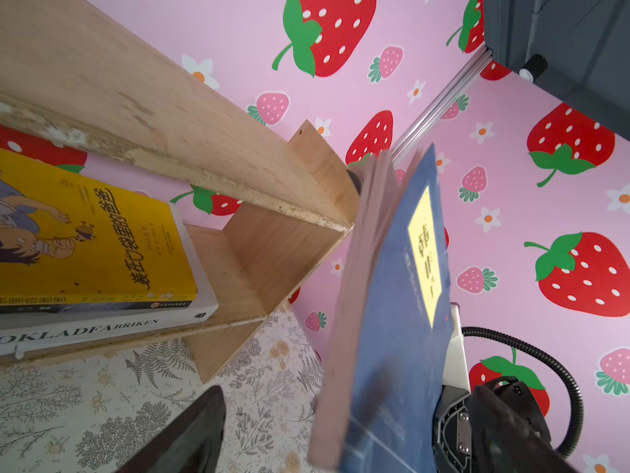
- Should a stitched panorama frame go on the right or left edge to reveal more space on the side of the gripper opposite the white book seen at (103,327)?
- right
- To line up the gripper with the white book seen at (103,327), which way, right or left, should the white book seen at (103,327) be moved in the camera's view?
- right
